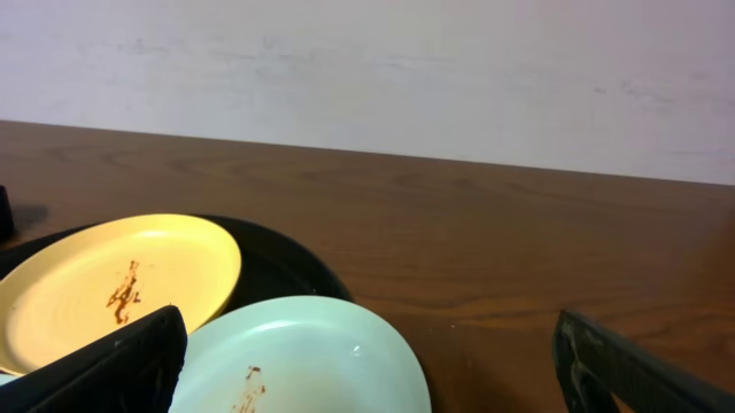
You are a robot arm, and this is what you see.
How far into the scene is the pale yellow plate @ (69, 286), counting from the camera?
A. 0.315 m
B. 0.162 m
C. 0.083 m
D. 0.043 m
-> A.
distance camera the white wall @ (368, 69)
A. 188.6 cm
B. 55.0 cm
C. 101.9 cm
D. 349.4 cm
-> B.
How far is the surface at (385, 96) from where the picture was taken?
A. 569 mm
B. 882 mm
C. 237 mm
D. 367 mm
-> A.
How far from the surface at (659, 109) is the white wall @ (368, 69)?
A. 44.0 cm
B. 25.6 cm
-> A.
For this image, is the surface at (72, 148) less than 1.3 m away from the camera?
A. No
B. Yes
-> B.
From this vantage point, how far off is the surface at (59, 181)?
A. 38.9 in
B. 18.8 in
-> B.
